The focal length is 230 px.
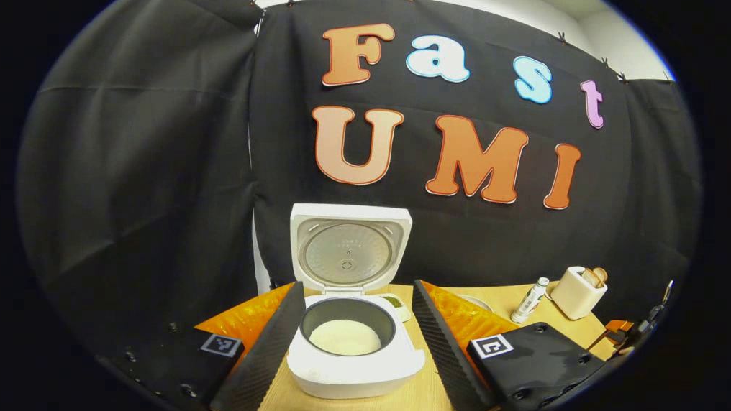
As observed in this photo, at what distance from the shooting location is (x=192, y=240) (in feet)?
1.913

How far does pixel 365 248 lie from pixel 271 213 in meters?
0.623

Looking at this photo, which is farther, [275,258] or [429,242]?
[275,258]

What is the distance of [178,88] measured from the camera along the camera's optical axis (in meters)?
0.407

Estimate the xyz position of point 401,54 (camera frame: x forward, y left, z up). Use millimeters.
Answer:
(645, -132, 606)

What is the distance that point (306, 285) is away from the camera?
1.640 ft

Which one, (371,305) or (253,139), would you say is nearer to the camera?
(371,305)

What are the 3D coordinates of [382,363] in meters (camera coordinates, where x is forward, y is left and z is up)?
(0.312, -0.032, -0.314)

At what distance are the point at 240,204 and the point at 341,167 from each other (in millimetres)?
441

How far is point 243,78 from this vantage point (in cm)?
68.4

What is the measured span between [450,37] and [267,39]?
0.745 m

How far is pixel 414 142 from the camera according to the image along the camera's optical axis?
73.6cm

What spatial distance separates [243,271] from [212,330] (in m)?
0.955

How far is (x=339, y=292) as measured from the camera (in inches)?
20.54

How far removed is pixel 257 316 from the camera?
100 millimetres

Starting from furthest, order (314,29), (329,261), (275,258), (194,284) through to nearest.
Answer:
(275,258) > (314,29) > (194,284) > (329,261)

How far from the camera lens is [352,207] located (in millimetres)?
438

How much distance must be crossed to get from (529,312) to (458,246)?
0.411 meters

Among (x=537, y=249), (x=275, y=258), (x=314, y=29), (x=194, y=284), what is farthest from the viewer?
(x=275, y=258)

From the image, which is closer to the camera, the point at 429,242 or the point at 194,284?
the point at 194,284

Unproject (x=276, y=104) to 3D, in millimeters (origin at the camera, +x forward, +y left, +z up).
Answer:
(781, 351, 451)

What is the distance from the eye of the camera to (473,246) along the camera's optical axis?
81.6cm

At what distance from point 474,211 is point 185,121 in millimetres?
1020
